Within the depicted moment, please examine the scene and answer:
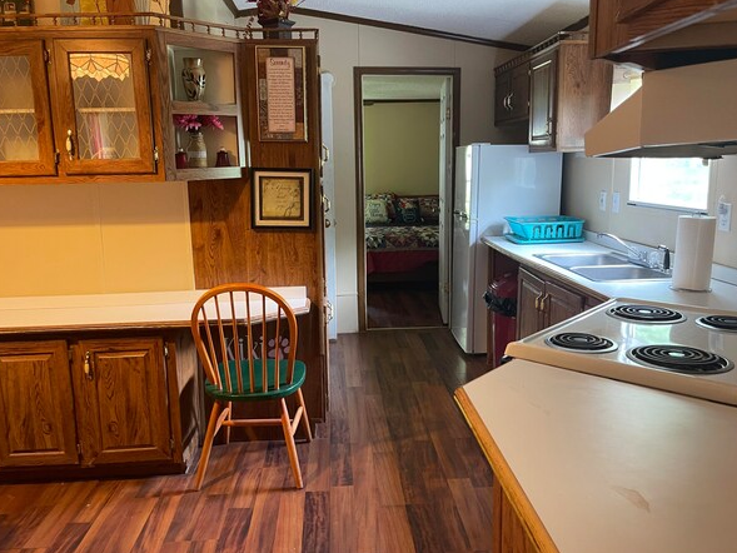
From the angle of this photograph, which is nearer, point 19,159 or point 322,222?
point 19,159

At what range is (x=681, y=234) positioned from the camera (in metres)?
2.35

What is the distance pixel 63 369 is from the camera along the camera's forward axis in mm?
2534

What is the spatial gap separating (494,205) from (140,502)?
2.80 metres

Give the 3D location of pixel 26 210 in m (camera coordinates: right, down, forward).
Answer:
(-1.68, -0.32, 2.87)

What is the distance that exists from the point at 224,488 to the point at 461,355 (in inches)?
86.2

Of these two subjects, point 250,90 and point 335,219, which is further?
point 335,219

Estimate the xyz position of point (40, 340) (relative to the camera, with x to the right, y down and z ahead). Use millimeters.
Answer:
(-1400, 275, 2499)

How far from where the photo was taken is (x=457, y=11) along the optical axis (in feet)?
13.0

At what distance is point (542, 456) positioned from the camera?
1.01 metres

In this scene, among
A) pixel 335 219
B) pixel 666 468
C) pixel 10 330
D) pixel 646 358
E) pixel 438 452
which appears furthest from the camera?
pixel 335 219

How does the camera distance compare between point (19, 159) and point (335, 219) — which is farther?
point (335, 219)

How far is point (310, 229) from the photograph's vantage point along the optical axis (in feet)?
9.74

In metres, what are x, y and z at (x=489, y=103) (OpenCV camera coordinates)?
(0.98, -1.41, 4.74)

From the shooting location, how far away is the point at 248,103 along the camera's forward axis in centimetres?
281

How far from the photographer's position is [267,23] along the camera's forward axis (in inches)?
111

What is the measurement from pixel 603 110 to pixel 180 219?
251 centimetres

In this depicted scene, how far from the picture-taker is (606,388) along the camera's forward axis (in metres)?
1.31

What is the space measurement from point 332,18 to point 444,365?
2.77 meters

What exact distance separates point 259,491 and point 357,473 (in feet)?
1.46

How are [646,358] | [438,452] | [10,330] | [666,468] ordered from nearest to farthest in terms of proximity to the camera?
[666,468] → [646,358] → [10,330] → [438,452]

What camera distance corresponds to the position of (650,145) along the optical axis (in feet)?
4.23

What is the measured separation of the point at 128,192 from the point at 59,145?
45 centimetres
